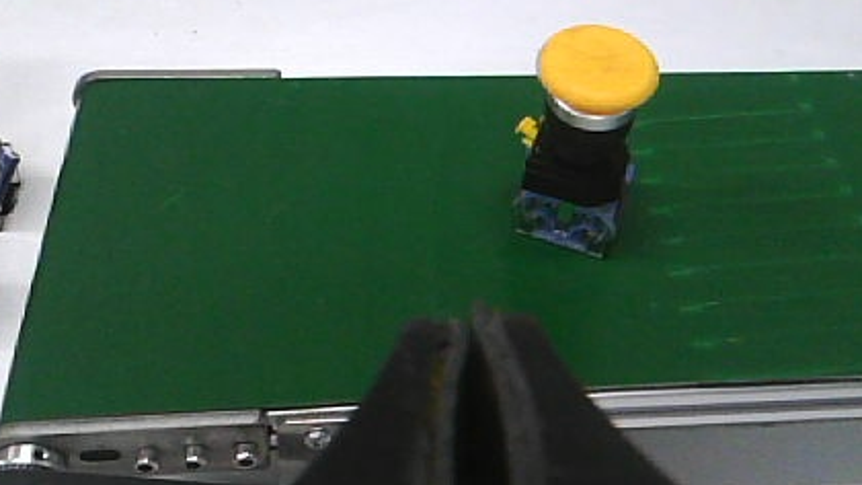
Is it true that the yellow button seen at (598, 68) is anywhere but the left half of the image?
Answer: Yes
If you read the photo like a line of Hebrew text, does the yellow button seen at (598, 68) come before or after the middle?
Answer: Before
